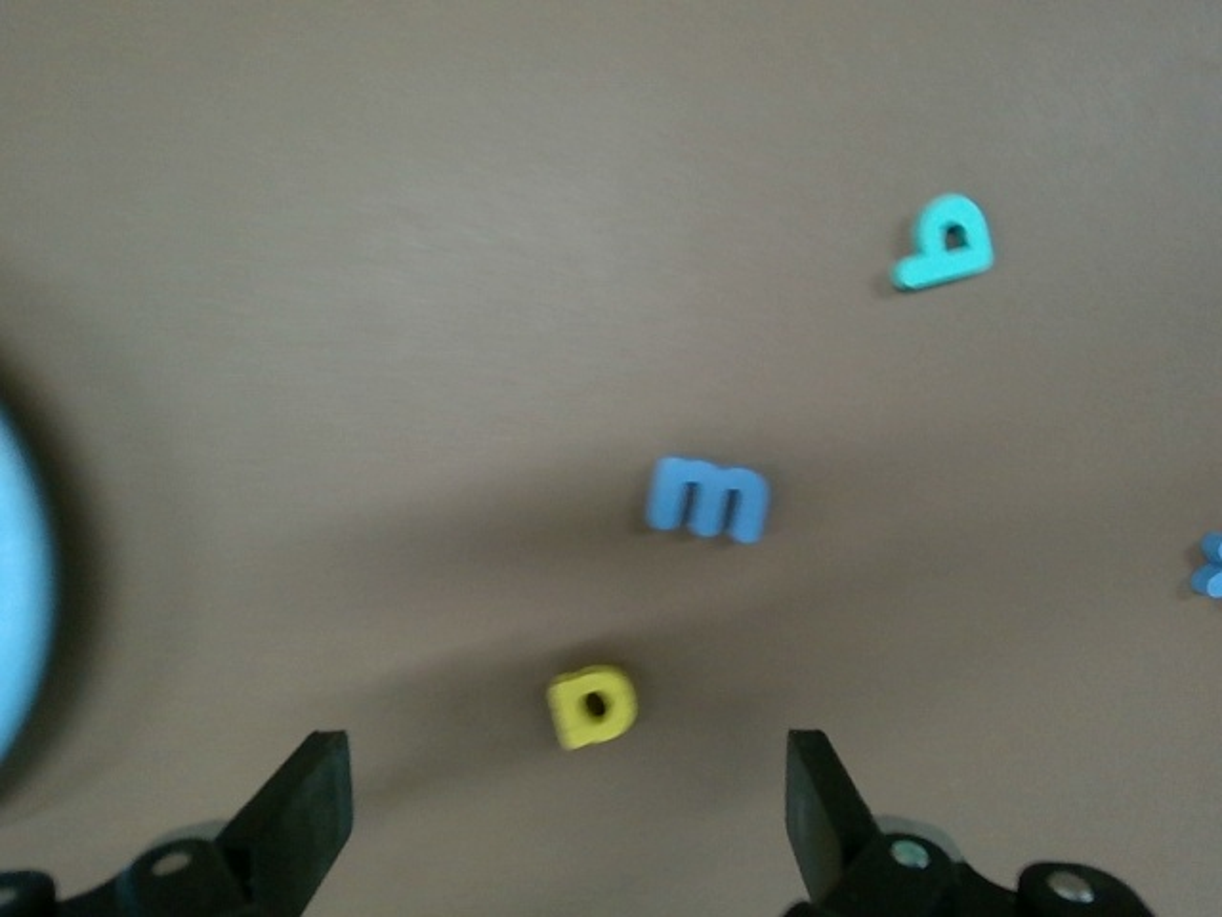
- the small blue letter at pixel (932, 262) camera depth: 0.24 m.
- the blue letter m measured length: 0.04 m.
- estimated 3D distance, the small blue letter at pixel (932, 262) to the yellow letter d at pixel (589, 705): 0.18 m.
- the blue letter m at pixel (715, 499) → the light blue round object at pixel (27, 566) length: 0.20 m.
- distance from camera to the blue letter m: 0.24 m.
